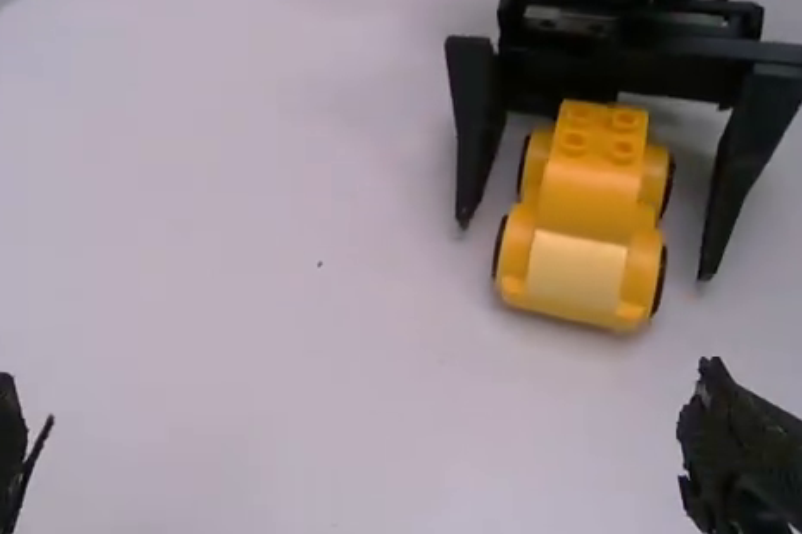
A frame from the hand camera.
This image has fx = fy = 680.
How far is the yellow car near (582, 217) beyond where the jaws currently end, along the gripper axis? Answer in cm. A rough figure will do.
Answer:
The yellow car near (582, 217) is 14 cm ahead.
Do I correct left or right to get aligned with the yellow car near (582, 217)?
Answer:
Should be right.
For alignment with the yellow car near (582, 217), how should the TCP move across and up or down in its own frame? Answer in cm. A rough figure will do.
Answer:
It's 8 cm to the right and 5 cm down in the gripper's frame.
